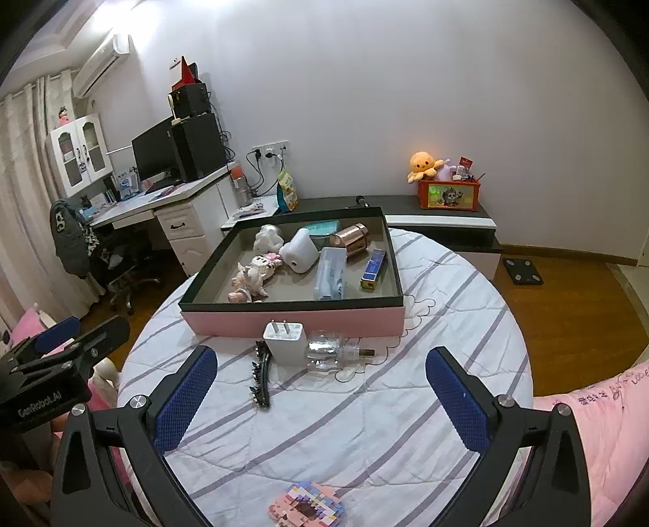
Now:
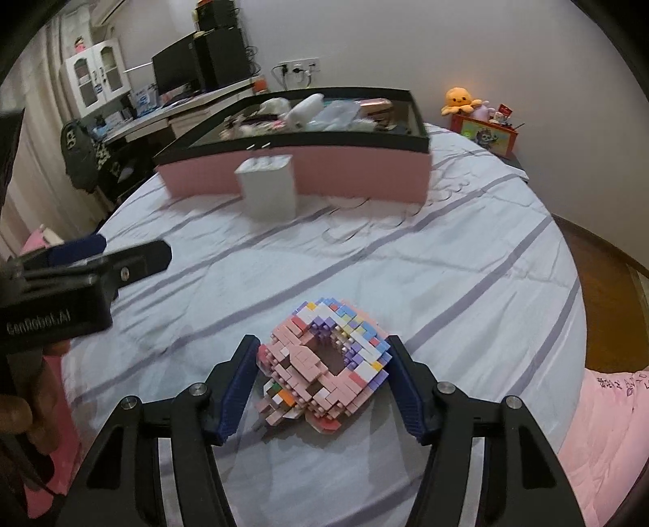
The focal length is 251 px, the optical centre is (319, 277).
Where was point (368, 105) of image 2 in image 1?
[348, 235]
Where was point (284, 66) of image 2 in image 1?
[257, 151]
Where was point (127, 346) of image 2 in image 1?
[208, 466]
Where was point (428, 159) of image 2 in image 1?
[402, 310]
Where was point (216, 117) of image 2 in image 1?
[218, 249]
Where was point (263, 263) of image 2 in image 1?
[297, 403]
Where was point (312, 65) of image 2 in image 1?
[283, 148]
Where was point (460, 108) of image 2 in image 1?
[425, 173]
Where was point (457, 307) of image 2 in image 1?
[426, 415]
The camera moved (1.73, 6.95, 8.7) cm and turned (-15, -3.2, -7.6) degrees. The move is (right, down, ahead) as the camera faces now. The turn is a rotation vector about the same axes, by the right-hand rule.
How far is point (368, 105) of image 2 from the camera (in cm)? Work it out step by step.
Match in image 1: (348, 235)
Lens distortion: too large to triangulate
Depth by eye ≈ 26.0 cm
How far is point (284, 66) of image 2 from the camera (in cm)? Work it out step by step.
Match in image 1: (257, 151)
Lens distortion: too large to triangulate
Depth by eye ≈ 104.8 cm
